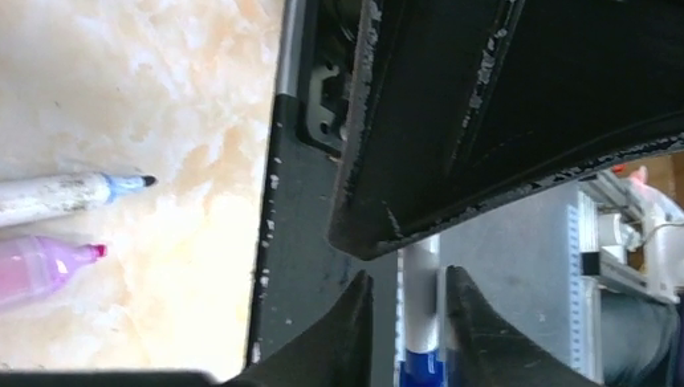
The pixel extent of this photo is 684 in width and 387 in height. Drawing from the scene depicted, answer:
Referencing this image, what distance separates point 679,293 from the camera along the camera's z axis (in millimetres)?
954

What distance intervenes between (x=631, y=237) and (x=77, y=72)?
32.65 inches

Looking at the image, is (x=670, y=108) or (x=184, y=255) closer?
(x=670, y=108)

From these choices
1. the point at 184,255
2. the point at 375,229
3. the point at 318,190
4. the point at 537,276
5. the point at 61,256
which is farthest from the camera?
the point at 537,276

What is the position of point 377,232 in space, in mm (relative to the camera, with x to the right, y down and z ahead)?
(8, 9, 133)

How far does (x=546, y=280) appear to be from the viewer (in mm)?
597

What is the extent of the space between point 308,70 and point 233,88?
54 mm

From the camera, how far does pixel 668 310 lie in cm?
91.0

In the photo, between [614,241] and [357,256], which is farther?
[614,241]

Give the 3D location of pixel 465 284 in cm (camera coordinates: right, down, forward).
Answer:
(2.8, 2.0, 12.6)

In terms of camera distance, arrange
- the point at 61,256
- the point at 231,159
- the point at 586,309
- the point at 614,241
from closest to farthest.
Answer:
the point at 61,256 → the point at 231,159 → the point at 586,309 → the point at 614,241

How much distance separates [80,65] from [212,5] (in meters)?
0.08

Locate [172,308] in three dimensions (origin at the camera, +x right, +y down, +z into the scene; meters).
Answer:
(-0.073, 0.050, 0.260)

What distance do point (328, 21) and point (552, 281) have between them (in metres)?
0.40

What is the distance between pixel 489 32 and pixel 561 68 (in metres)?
0.01

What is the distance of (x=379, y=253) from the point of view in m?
0.14

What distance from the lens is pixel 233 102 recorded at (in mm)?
302

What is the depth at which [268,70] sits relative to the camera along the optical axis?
32.4cm

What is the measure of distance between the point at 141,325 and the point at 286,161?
0.385 feet

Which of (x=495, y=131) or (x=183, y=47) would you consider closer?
(x=495, y=131)

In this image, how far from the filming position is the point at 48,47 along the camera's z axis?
234 millimetres

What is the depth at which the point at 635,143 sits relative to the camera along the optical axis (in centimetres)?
9.5

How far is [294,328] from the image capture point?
31.3cm
